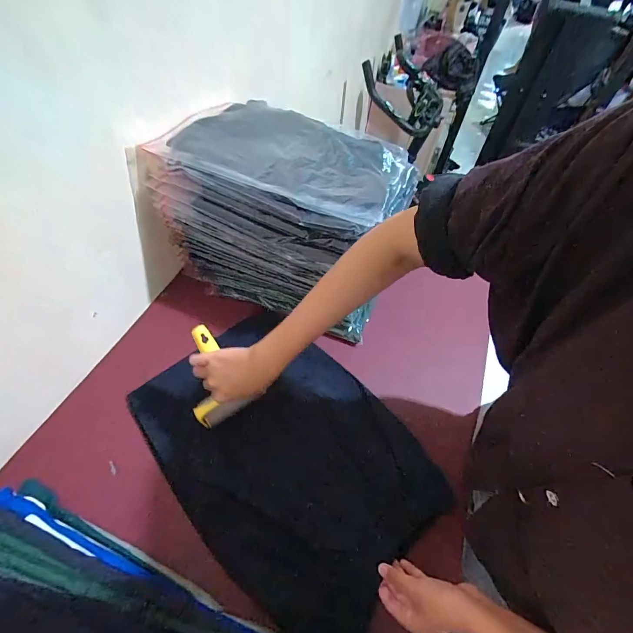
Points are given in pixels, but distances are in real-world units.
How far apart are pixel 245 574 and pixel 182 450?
0.611 ft

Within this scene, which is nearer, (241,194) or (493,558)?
(493,558)

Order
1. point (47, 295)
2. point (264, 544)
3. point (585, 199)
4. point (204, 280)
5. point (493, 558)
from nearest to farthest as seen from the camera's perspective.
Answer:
point (585, 199)
point (493, 558)
point (264, 544)
point (47, 295)
point (204, 280)

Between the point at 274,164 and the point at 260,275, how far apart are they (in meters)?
0.20

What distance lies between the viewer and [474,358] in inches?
28.13

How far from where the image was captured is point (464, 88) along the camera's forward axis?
5.729 feet

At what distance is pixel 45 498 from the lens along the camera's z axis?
1.577ft

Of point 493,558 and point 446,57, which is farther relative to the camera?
point 446,57

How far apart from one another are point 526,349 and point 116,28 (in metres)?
0.72

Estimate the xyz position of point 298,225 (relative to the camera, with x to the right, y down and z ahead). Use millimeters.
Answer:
(-27, -132, 506)

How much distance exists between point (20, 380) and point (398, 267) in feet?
1.90

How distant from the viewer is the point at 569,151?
0.22 meters

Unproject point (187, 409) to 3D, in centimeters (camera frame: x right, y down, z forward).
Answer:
(-20.8, 15.0, 56.2)

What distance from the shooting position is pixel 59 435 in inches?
21.26

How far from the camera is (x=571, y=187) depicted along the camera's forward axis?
0.707ft

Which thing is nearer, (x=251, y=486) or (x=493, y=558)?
(x=493, y=558)

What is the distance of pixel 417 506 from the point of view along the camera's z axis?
511 millimetres

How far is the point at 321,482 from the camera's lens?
1.741ft

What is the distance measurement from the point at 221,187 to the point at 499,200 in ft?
1.29

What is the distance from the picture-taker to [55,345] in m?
0.56

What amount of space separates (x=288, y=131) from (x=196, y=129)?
0.15 metres

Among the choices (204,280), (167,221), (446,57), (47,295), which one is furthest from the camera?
(446,57)

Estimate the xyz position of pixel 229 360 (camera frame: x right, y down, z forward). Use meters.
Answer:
(-0.113, 0.057, 0.454)
